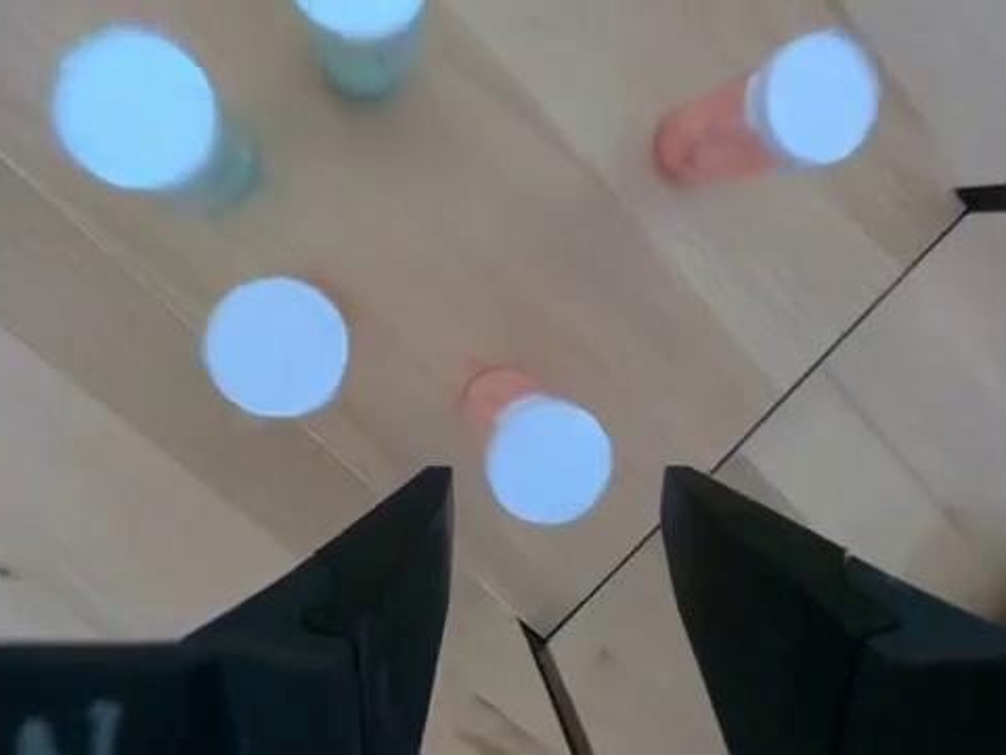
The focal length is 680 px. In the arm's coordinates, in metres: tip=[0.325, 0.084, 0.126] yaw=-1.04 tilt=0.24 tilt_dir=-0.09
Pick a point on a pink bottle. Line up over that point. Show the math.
Pink bottle: at (548, 456)
Spot straight below the gripper: (533, 439)
Gap right in the picture ≈ 0.004 m
Gap up in the picture ≈ -0.003 m
Picture right, in the arm's axes = (cos(yaw), sin(yaw)) = (cos(-1.04), sin(-1.04)) = (0.506, -0.862)
Picture up, in the arm's axes = (-sin(yaw), cos(yaw)) = (0.862, 0.506)
Move = gap right * picture right + gap up * picture up = 0.004 * (0.506, -0.862) + (-0.003) * (0.862, 0.506) = (-0.001, -0.005) m
Goal = tip + move = (0.325, 0.084) + (-0.001, -0.005) = (0.324, 0.079) m
Distance to move = sqrt((-0.001)^2 + (-0.005)^2) = 0.005 m
Already lined up (within 0.02 m)? 0.005 < 0.02, so yes
